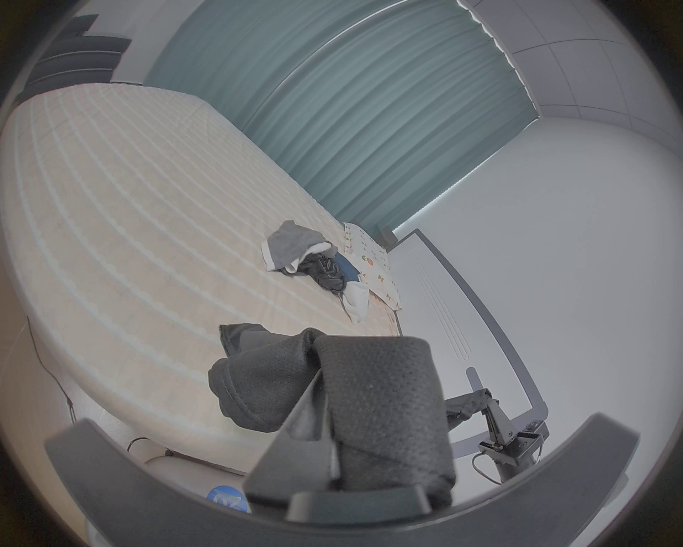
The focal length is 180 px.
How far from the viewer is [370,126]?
4.278ft

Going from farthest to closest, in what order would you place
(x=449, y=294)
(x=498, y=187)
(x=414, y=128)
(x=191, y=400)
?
(x=414, y=128), (x=498, y=187), (x=449, y=294), (x=191, y=400)

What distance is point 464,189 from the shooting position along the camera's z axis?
136.1 centimetres

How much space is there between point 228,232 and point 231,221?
2.30 inches

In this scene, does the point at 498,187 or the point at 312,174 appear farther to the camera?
the point at 312,174

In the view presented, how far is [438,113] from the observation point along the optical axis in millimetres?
1183

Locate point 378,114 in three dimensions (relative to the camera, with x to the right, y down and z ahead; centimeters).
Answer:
(31.5, -133.5, 123.7)

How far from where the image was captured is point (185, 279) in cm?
30.3

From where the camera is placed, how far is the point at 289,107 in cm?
120.3

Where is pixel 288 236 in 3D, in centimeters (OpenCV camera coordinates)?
(-16.5, -11.5, 56.6)

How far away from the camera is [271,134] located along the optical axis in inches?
52.38

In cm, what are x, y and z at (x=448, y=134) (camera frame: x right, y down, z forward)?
(98.3, -126.0, 128.5)

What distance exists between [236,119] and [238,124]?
55mm

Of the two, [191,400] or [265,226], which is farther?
[265,226]

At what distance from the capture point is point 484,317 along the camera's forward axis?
2.176ft

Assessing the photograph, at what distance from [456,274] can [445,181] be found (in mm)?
1161

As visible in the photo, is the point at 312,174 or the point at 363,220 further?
the point at 363,220

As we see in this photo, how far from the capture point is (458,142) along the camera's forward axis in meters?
1.32

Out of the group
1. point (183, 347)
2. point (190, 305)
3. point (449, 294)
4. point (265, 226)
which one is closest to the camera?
point (183, 347)

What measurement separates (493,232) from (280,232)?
115.1 centimetres

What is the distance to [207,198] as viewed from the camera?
1.533 feet

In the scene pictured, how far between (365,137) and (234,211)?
137.7 cm

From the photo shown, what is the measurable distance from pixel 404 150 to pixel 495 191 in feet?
2.75
